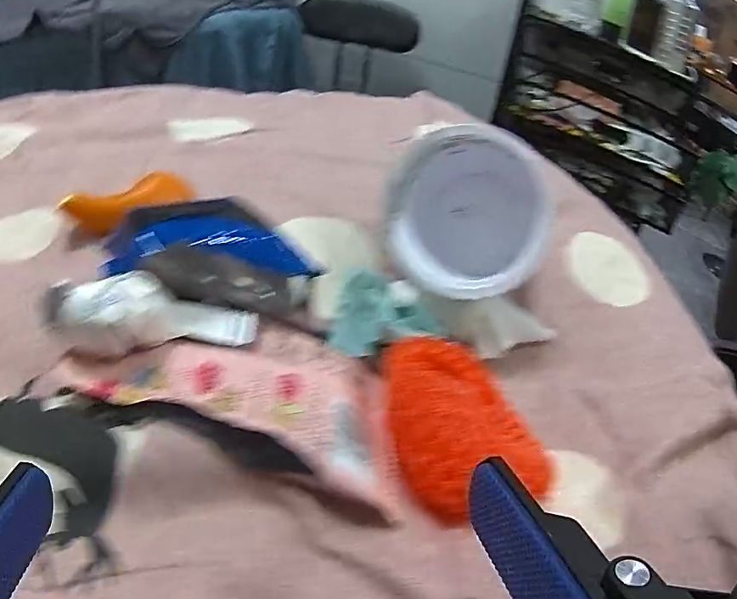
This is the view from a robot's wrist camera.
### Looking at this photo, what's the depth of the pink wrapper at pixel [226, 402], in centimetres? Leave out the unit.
16.9

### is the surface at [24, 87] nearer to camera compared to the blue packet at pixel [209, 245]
no

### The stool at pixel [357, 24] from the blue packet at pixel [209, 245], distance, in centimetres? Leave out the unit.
120.7

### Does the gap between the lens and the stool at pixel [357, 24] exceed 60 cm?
yes

